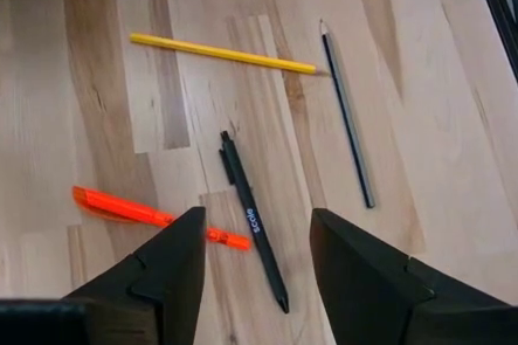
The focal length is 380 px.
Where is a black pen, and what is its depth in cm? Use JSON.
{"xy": [229, 153], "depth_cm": 30.3}
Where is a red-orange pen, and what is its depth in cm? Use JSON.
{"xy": [109, 206], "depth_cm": 28.1}
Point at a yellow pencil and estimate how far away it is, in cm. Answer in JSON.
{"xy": [138, 39], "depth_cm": 31.9}
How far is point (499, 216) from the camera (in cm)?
33.0
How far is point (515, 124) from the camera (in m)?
0.35
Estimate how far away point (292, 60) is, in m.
0.34
